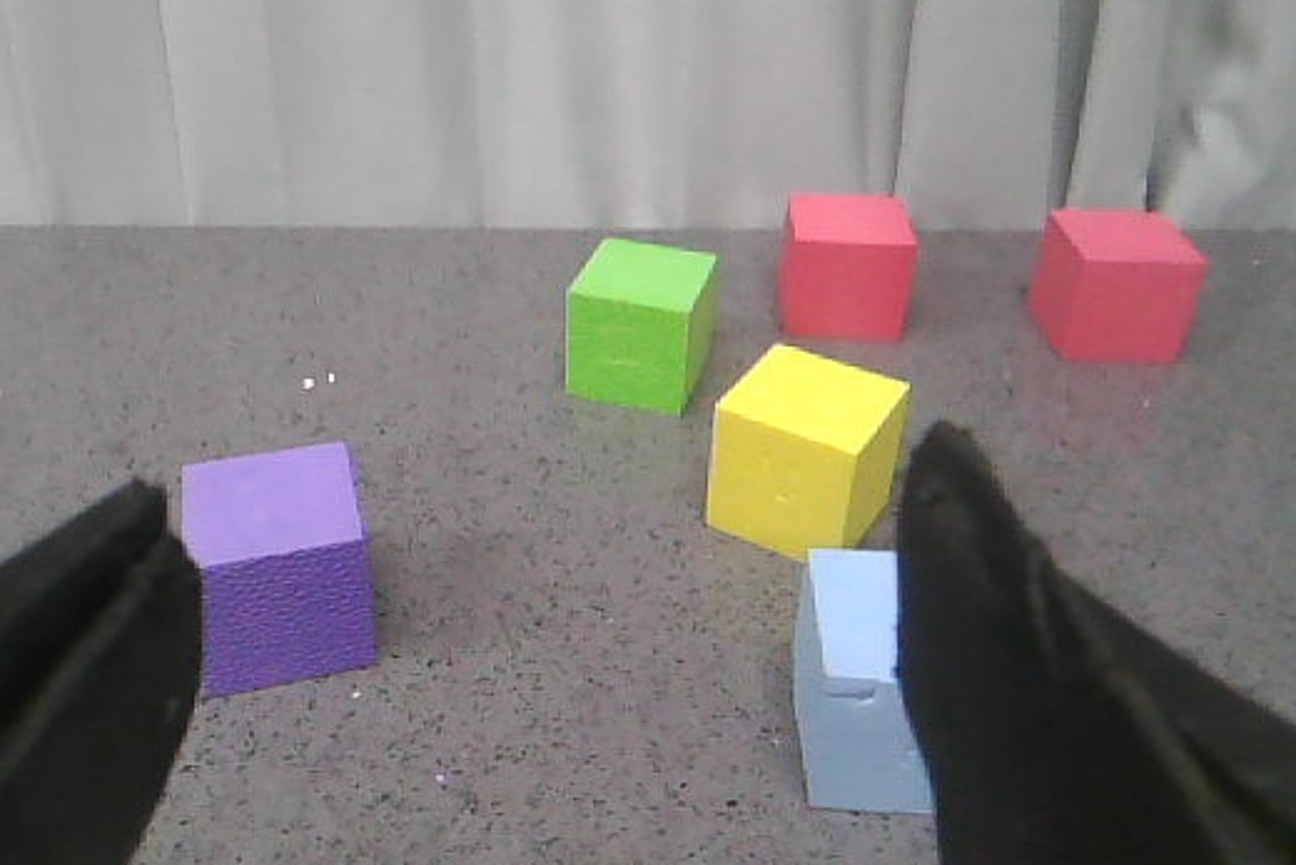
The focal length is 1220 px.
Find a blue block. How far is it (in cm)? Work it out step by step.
Location: (858, 744)
Opposite edges: (833, 549), (871, 810)
Apparent size = sqrt((871 - 833)**2 + (810 - 549)**2) = 264 px
Actual size ~ 8.2 cm
Distance from the camera = focal length * actual size / apparent size = 1220 * 8.2 / 264 = 37.9 cm
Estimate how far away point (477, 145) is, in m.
0.748
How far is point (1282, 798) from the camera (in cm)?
6.8
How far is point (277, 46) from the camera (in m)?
0.715
